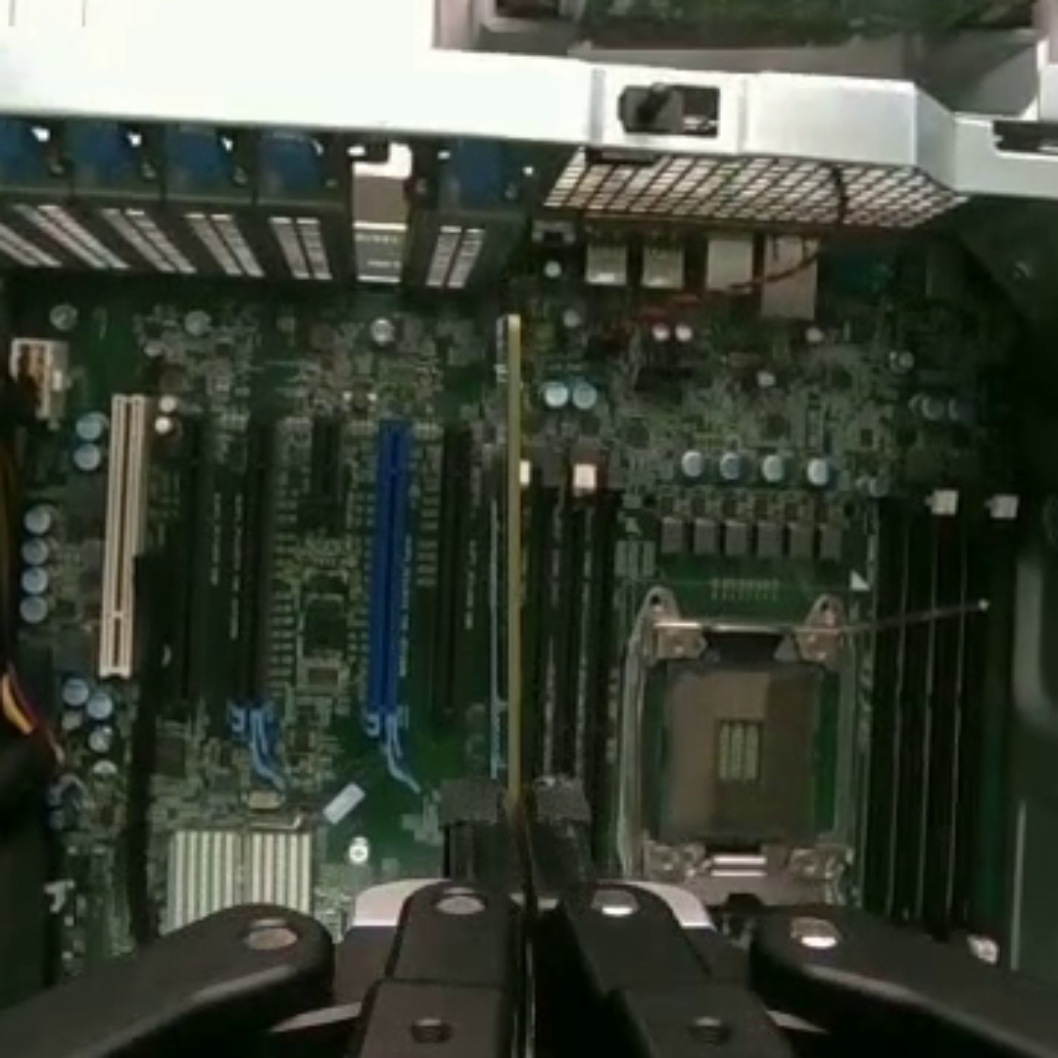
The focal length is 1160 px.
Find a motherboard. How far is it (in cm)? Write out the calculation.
Location: (374, 551)
Opposite edges: (25, 629), (969, 558)
Size in the image = sqrt((969 - 25)**2 + (629 - 558)**2) = 947 px
Real size ~ 30.4 cm
Distance from the camera = focal length * real size / size in the image = 1160 * 30.4 / 947 = 37.2 cm
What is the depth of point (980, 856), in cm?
37.8
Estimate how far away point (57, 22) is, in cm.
38.4
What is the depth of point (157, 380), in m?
0.366
